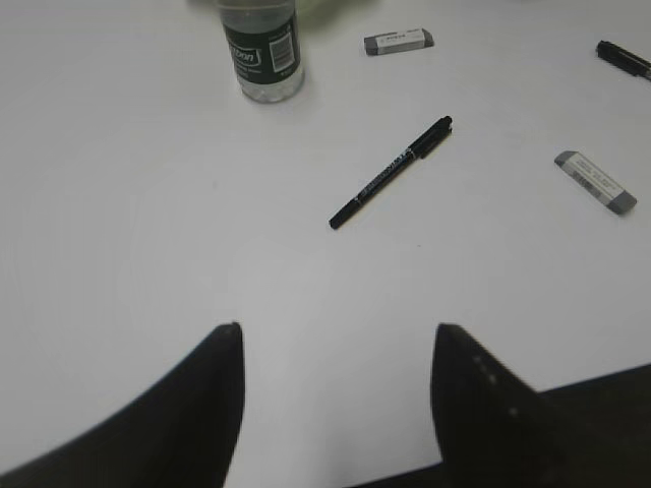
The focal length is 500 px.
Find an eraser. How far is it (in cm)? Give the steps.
Location: (412, 40)
Edges: (365, 46), (432, 36)
Apparent size = √((432 − 365)² + (46 − 36)²) = 68 px
Actual size ≈ 6.1 cm
Depth = focal length × actual size / apparent size = 500 × 6.1 / 68 = 44.9 cm
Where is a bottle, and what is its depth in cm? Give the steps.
Location: (260, 31)
Edges: (231, 52), (298, 44)
Apparent size = √((298 − 231)² + (52 − 44)²) = 67 px
Actual size ≈ 5.3 cm
Depth = focal length × actual size / apparent size = 500 × 5.3 / 67 = 39.6 cm
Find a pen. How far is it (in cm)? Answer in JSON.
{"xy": [439, 131], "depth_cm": 40.6}
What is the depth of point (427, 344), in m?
0.333
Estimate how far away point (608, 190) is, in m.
0.373
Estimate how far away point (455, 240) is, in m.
0.368
